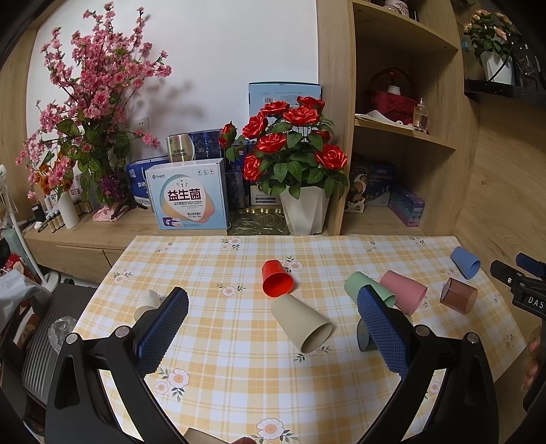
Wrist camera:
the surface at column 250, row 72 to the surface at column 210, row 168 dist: 46.7 centimetres
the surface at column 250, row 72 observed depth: 69.2 centimetres
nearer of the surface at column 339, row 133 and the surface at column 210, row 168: the surface at column 339, row 133
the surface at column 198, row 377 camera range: 27.3 centimetres
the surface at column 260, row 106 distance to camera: 70.0 centimetres
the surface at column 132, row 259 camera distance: 53.2 centimetres
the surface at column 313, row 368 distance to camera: 29.6 centimetres
